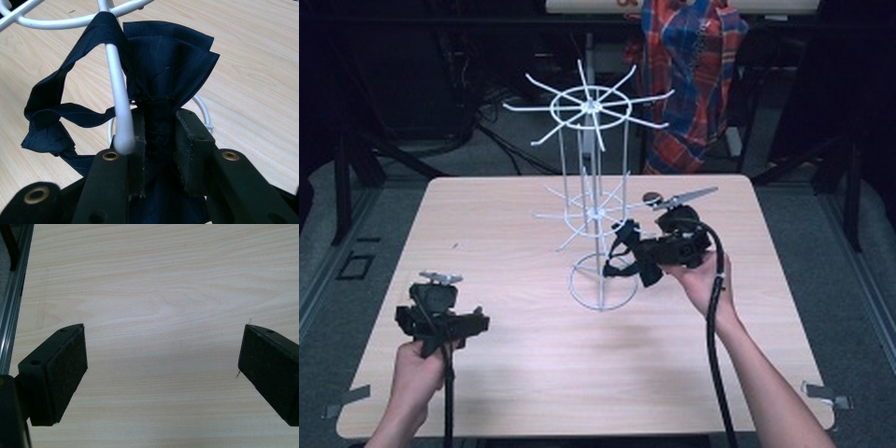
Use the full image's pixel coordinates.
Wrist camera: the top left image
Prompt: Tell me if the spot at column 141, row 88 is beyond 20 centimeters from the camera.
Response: no

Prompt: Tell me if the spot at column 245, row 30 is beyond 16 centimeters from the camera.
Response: yes

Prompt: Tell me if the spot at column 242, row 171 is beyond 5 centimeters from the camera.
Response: yes

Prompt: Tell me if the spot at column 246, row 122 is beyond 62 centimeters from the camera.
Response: no

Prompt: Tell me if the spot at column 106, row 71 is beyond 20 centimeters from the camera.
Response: yes

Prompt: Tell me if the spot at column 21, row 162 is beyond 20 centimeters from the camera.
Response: yes

